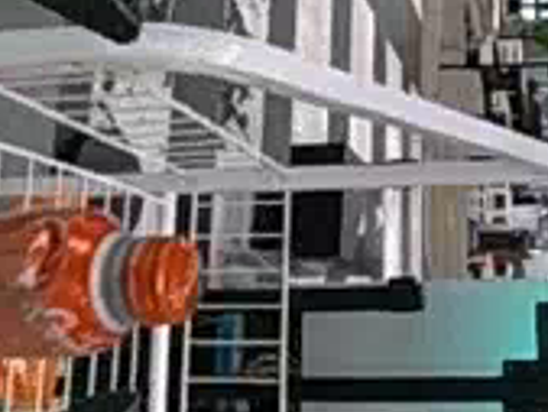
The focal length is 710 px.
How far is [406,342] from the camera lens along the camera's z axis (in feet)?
6.821

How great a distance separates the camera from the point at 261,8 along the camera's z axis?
310.9cm

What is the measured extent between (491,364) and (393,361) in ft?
0.956

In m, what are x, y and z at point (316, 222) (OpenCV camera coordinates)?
(0.131, 0.048, 2.082)

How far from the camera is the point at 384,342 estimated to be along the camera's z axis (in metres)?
2.105

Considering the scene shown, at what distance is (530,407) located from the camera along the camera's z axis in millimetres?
1273

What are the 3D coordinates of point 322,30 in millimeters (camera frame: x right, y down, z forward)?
(279, -958, 3881)

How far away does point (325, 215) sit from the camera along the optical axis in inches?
81.67

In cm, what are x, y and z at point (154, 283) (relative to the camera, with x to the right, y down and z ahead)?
(-4.7, 3.2, 30.0)

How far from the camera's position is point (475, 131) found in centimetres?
38.6

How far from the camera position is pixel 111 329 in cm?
31.2

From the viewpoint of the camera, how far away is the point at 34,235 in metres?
0.311

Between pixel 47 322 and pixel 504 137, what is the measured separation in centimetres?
26.1

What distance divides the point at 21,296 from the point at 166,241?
0.193 ft

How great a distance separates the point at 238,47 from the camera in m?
0.299
